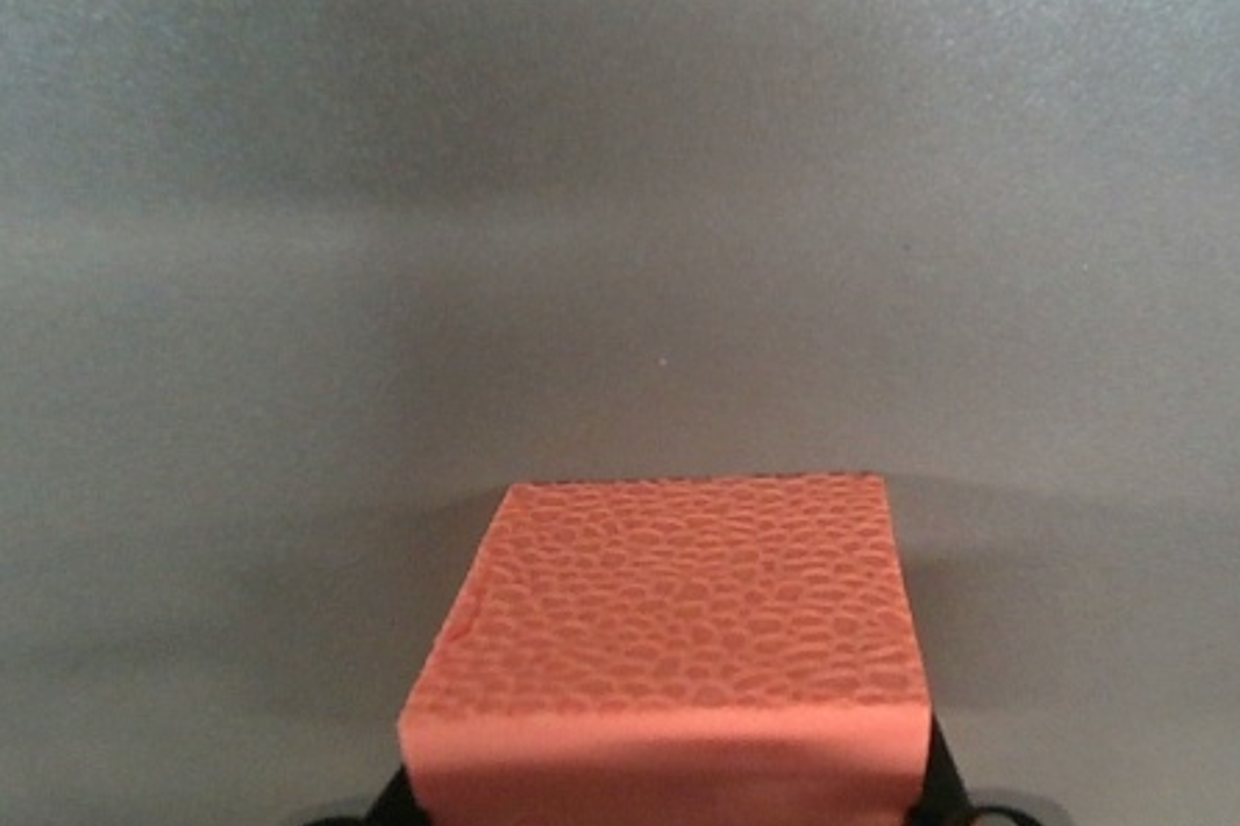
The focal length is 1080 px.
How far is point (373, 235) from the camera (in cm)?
15.6
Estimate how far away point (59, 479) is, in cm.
16.8
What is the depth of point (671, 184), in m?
0.153
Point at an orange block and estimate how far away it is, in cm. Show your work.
Location: (665, 718)
Edges: (401, 746), (927, 746)
Apparent span = 927 - 401 = 526 px
Actual span ~ 5.9 cm
Distance = focal length * actual span / apparent span = 1080 * 5.9 / 526 = 12.1 cm
